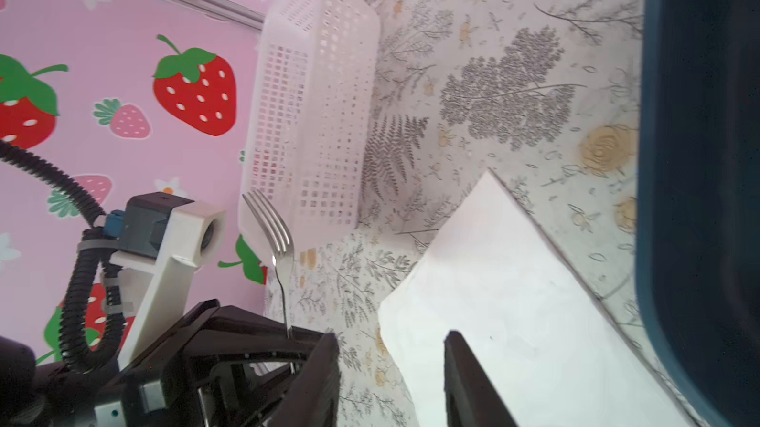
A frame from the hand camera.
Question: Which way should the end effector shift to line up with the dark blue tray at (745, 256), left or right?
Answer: right

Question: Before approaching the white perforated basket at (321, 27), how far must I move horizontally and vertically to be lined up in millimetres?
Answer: left 72 mm and up 59 mm

